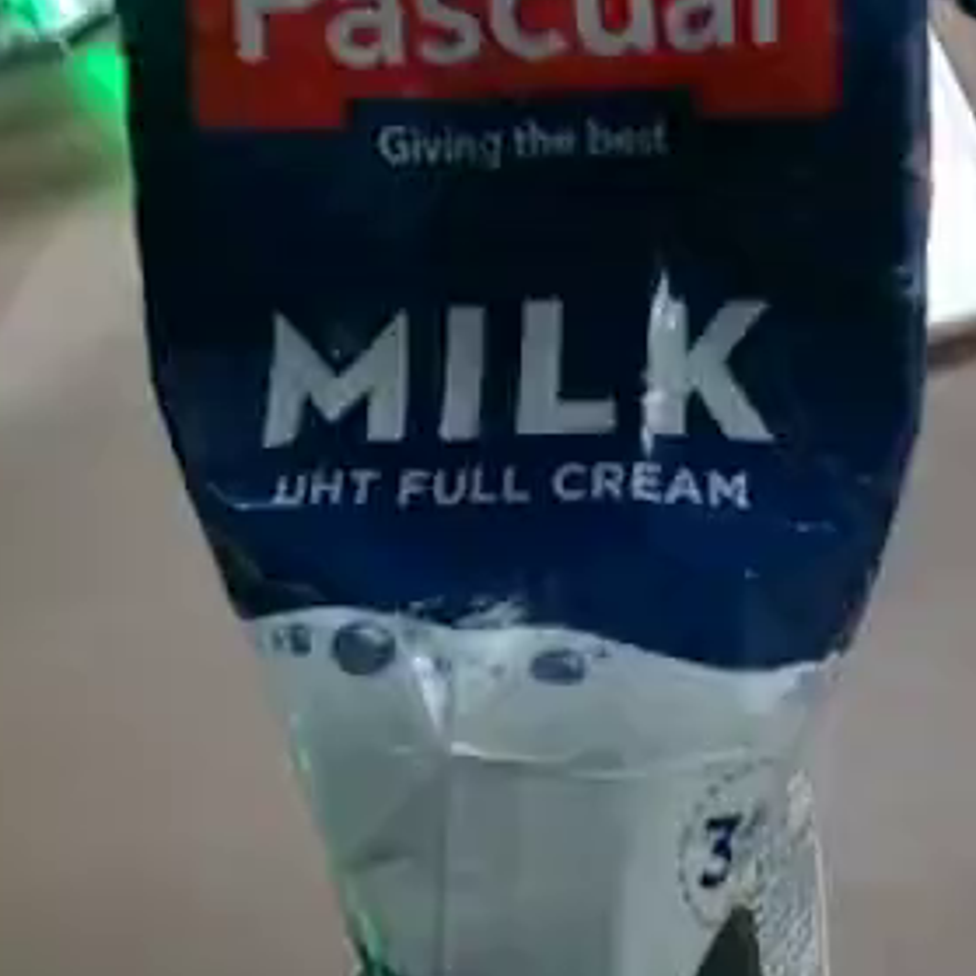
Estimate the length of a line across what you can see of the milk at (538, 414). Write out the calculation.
Real size: about 5.6 cm
Edge pixels: (178, 460), (924, 366)
Size in the image = sqrt((924 - 178)^2 + (460 - 366)^2) = 752 px
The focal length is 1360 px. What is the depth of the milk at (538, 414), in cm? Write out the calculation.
Depth = focal length * real size / size in the image = 1360 * 5.6 / 752 = 10.1 cm
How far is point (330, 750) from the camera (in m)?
0.10
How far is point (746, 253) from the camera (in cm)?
9.7
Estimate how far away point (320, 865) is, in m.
0.40
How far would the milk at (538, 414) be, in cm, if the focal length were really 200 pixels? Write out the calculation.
Depth = focal length * real size / size in the image = 200 * 5.6 / 752 = 1.5 cm
